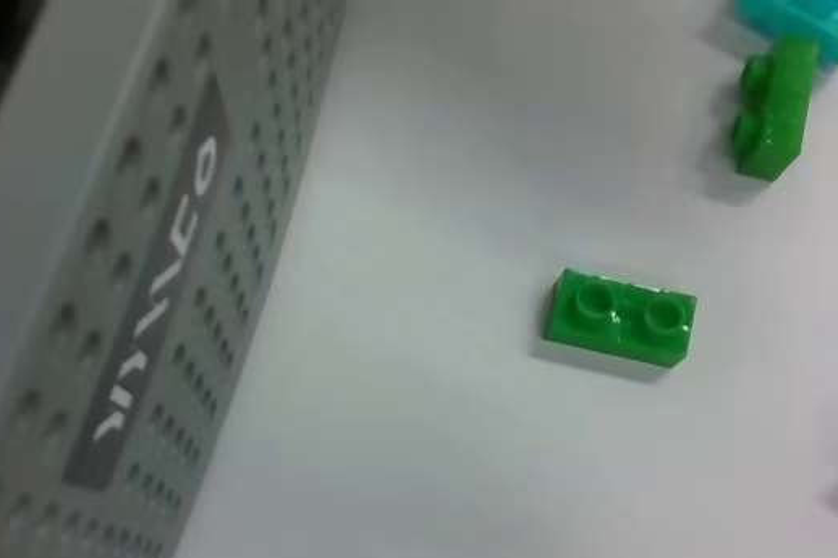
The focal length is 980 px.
Let me know the length of the green brick at pixel (599, 314). (Unit: inches) 1.2 in.
Wider than 1.2 in? I mean the green brick at pixel (599, 314). Write 1 for yes and 0 for no. 0
Depth of the green brick at pixel (599, 314) from the viewer (inches)? 9.0 in.
